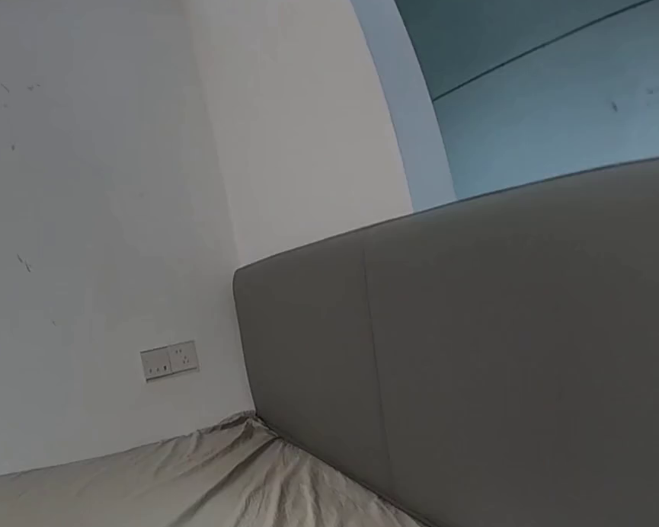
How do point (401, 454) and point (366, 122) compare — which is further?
point (366, 122)

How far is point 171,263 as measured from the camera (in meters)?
1.303

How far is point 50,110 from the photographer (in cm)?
117.1

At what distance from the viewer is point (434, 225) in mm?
581

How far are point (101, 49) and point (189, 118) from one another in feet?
1.350

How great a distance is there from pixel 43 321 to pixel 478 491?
1.202m

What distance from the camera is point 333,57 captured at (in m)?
0.812

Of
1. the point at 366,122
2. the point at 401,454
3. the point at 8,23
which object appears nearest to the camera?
the point at 401,454

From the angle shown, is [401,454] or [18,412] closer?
[401,454]

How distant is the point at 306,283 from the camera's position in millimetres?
907

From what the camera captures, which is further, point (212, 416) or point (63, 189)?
point (212, 416)

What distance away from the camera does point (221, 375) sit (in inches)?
52.66

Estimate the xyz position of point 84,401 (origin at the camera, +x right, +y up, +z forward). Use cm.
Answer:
(-73.1, -40.3, 110.2)

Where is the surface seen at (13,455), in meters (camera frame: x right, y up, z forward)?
(-0.938, -0.559, 0.957)

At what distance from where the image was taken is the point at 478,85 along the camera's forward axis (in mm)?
5282

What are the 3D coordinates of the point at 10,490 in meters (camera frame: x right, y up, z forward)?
(-0.842, -0.596, 0.817)

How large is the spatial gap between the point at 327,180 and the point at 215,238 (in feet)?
1.997

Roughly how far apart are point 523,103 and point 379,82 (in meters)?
4.949

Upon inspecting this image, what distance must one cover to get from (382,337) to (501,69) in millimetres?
5379

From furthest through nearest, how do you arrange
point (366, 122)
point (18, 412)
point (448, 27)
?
1. point (448, 27)
2. point (18, 412)
3. point (366, 122)

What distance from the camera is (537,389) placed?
1.487ft

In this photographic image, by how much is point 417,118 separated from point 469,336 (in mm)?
401

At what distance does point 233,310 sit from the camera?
4.541 ft
